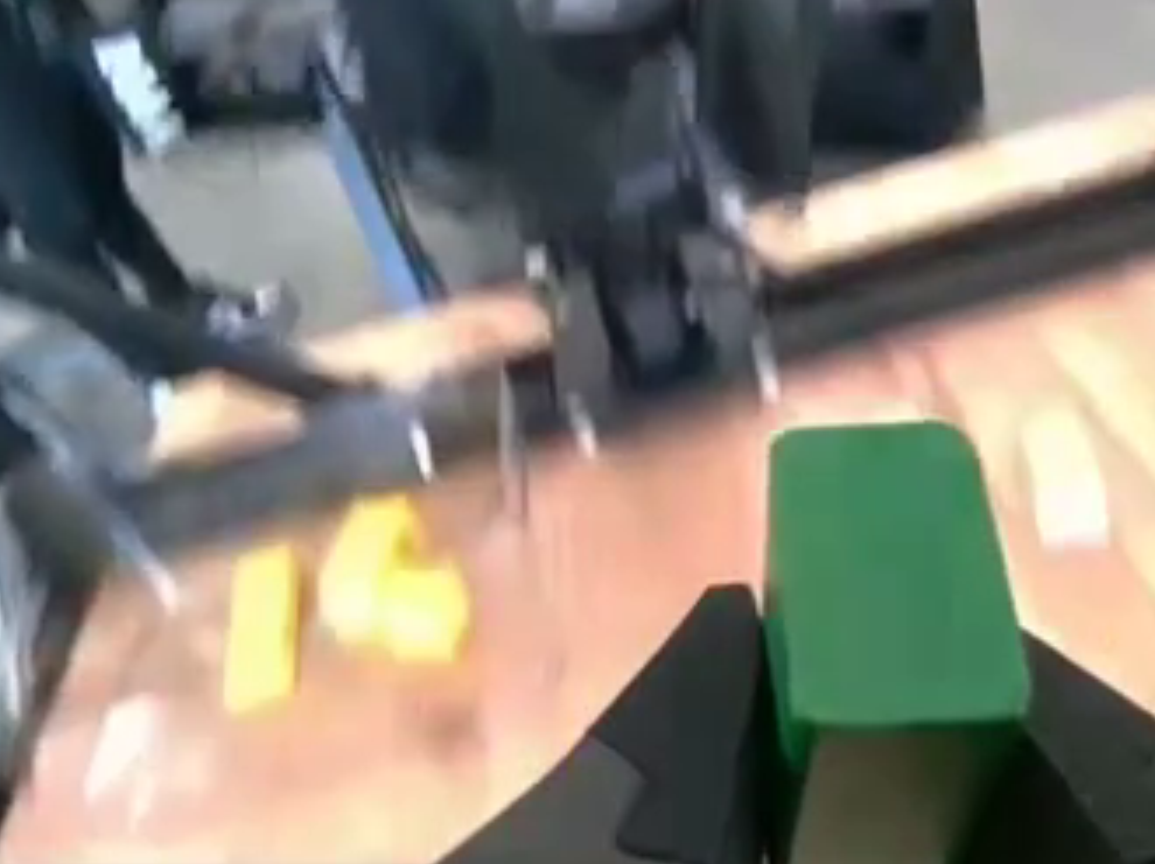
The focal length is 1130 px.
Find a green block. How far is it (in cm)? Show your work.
Position in the image: (887, 592)
Endpoints: (779, 727), (1017, 731)
Apparent span = √((1017 − 779)² + (731 − 727)²) = 238 px
Physical span ≈ 1.6 cm
Distance = focal length × physical span ÷ apparent span = 1130 × 1.6 ÷ 238 = 7.6 cm
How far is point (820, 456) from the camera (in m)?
0.086
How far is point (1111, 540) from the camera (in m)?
0.485
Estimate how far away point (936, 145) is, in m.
2.499
